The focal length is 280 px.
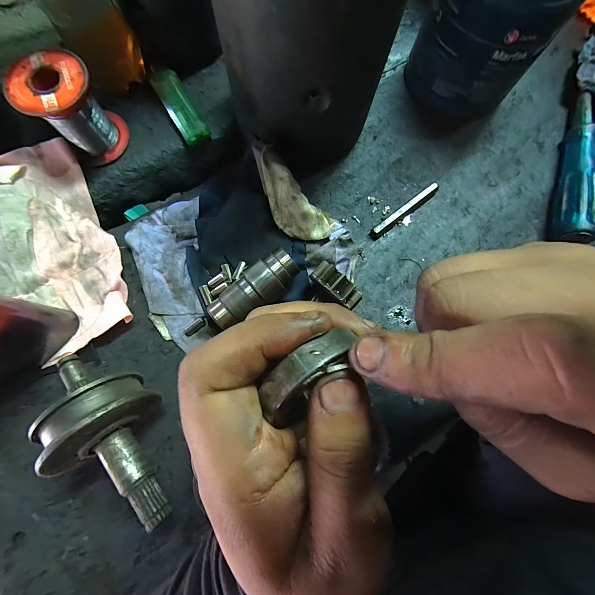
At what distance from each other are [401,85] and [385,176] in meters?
0.094

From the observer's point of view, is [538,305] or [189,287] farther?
[189,287]

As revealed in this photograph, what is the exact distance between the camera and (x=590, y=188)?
0.220 m

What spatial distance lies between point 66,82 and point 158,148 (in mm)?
66

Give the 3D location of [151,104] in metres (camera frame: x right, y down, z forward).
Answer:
(-0.129, -0.170, 0.249)

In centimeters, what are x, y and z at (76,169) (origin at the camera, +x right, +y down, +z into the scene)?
(-17.7, -10.3, 22.7)

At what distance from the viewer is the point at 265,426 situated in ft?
0.278

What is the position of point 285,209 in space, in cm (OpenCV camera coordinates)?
(-0.9, -6.5, 21.0)

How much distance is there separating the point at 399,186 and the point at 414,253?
0.063 meters

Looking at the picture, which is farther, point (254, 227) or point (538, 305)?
point (254, 227)

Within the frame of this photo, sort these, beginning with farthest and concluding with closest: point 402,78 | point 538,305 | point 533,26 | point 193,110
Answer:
point 402,78 > point 193,110 > point 533,26 > point 538,305

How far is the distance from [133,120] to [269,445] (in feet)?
0.945

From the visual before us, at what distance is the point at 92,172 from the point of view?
234mm

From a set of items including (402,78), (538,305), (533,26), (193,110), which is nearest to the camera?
(538,305)

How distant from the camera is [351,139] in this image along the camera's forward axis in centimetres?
24.3

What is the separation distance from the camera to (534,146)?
25.3 cm

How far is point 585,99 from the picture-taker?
24.8cm

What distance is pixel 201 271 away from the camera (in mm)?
215

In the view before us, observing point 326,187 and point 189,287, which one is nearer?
point 189,287

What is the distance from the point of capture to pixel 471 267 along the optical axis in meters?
0.093

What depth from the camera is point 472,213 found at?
0.794ft

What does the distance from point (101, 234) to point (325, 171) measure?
7.34 inches

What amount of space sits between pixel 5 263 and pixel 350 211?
0.264 metres
